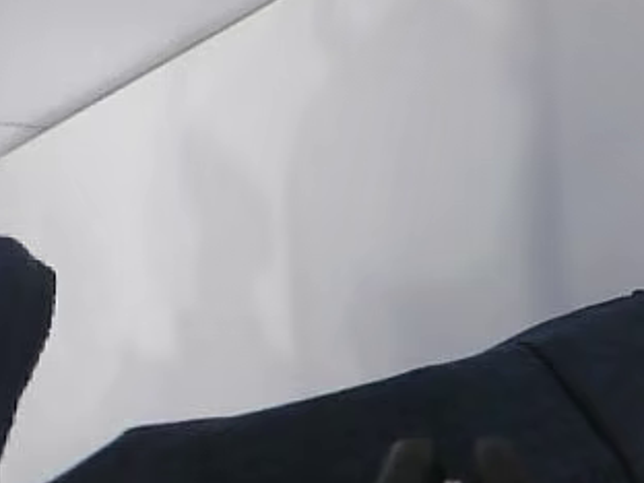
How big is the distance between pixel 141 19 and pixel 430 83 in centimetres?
18.2

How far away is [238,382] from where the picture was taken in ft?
1.607

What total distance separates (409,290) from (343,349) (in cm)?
5.0

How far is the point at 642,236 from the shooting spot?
0.949ft

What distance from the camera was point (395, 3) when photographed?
395mm

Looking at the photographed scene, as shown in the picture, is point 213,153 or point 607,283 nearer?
point 607,283

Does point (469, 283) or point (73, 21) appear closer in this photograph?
point (469, 283)

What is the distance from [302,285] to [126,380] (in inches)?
7.66

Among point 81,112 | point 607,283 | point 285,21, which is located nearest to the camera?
point 607,283

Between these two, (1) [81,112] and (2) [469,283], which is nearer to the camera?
(2) [469,283]

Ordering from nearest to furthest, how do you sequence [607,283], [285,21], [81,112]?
[607,283], [285,21], [81,112]

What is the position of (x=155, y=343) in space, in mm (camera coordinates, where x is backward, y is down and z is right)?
(-568, 56, -90)

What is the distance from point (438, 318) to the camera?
14.49 inches

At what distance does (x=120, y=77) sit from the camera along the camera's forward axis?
589 millimetres

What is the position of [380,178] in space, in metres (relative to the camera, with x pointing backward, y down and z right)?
(-0.400, -0.025, 0.023)

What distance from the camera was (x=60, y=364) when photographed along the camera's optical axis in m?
0.688

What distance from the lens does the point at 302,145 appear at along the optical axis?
1.471ft

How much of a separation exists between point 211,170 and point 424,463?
42.1 cm

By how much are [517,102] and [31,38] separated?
0.282 meters

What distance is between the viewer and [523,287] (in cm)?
33.3

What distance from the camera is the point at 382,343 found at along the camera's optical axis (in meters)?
0.395

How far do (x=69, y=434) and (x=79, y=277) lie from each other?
10.2 centimetres

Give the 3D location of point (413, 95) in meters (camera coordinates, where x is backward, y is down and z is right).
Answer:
(-0.384, -0.055, 0.035)
